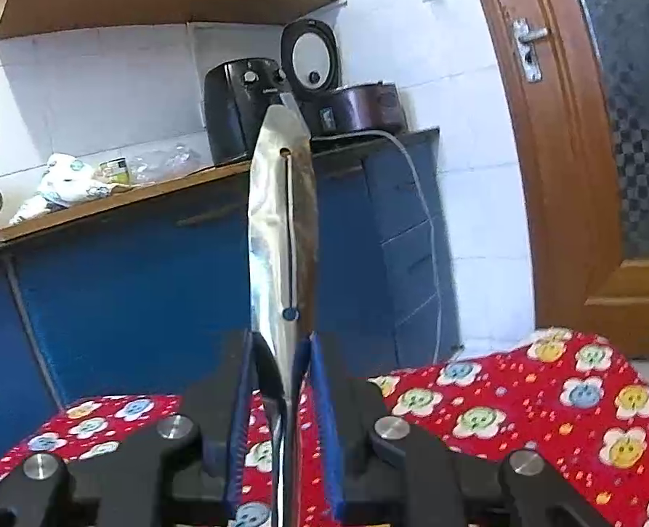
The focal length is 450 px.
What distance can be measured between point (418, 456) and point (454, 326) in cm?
153.7

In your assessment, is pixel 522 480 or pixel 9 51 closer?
pixel 522 480

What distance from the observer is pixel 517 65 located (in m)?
1.096

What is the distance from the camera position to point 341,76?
1509 mm

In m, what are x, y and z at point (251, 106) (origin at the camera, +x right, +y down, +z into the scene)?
(-0.182, -0.401, 1.080)

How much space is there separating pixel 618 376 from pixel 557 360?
0.204ft

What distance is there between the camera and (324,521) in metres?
0.244

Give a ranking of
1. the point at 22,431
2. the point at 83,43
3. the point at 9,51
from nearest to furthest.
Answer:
1. the point at 22,431
2. the point at 9,51
3. the point at 83,43

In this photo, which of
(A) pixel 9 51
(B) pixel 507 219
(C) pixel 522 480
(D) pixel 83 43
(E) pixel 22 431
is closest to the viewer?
(C) pixel 522 480

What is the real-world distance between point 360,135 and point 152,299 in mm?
765

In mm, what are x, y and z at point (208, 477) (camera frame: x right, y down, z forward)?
(-20, 39, 72)

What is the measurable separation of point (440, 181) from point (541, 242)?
393 millimetres

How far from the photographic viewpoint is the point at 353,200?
3.553 feet

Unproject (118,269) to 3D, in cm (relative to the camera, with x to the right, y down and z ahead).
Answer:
(-32.1, 1.3, 64.8)

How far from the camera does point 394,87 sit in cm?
130.5

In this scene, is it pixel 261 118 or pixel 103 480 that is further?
pixel 261 118

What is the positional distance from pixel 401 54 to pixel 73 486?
4.908ft

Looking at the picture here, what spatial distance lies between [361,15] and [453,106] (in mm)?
462

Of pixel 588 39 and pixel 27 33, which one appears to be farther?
pixel 588 39

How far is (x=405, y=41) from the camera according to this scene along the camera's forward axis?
4.306ft

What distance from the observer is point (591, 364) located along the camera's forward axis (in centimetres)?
32.6

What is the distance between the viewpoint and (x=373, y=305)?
116.2 centimetres

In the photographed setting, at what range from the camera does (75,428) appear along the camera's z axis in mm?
387
